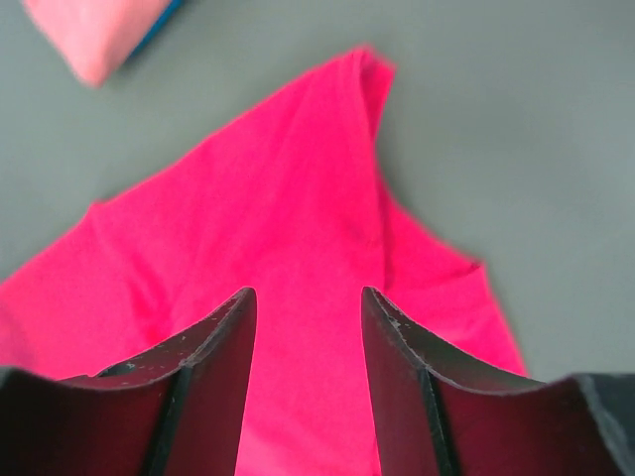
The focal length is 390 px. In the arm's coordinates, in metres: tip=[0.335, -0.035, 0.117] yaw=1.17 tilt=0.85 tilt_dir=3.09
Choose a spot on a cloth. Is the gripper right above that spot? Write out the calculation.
Cloth: at (267, 197)
Where the gripper would land: (365, 262)
Offset right in the picture ≈ -0.063 m
Offset up in the picture ≈ 0.038 m
Picture right, in the arm's axes = (cos(yaw), sin(yaw)) = (cos(1.17), sin(1.17)) = (0.390, 0.921)
Picture up, in the arm's axes = (-sin(yaw), cos(yaw)) = (-0.921, 0.390)
Move = offset right × picture right + offset up × picture up = -0.063 × (0.390, 0.921) + 0.038 × (-0.921, 0.390) = (-0.060, -0.043) m
New position = tip + move = (0.335, -0.035) + (-0.060, -0.043) = (0.275, -0.078) m
Length of the move = √((-0.060)² + (-0.043)²) = 0.074 m
Lined up (within 0.02 m)? 0.074 ≥ 0.02, so no
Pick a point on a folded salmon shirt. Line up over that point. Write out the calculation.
Folded salmon shirt: at (95, 29)
Where the gripper would land: (365, 262)
Offset right in the picture ≈ -0.161 m
Offset up in the picture ≈ 0.141 m
Picture right, in the arm's axes = (cos(yaw), sin(yaw)) = (cos(1.17), sin(1.17)) = (0.390, 0.921)
Picture up, in the arm's axes = (-sin(yaw), cos(yaw)) = (-0.921, 0.390)
Move = offset right × picture right + offset up × picture up = -0.161 × (0.390, 0.921) + 0.141 × (-0.921, 0.390) = (-0.193, -0.093) m
New position = tip + move = (0.335, -0.035) + (-0.193, -0.093) = (0.142, -0.128) m
Length of the move = √((-0.193)² + (-0.093)²) = 0.214 m
Lined up to begin with (within 0.02 m)? 0.214 ≥ 0.02, so no
